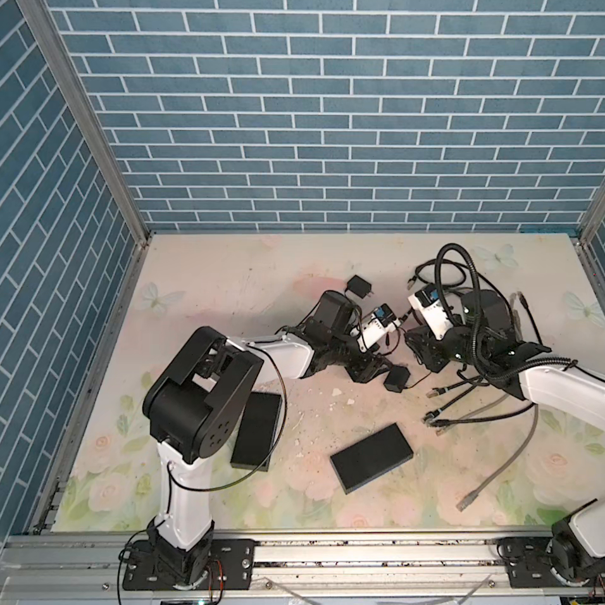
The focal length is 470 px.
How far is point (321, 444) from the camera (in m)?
0.884
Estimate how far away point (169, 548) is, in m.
0.633
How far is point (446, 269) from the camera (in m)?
1.157
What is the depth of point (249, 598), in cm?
72.4
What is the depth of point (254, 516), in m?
0.806
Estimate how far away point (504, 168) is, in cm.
112.5
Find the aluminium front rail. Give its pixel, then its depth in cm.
(391, 565), 76.1 cm
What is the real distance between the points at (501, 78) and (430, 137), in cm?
18.8
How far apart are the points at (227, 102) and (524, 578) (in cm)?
103.5
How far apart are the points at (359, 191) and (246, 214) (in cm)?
30.8
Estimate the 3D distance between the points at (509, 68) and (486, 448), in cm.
74.8
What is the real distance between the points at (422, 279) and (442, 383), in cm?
26.4
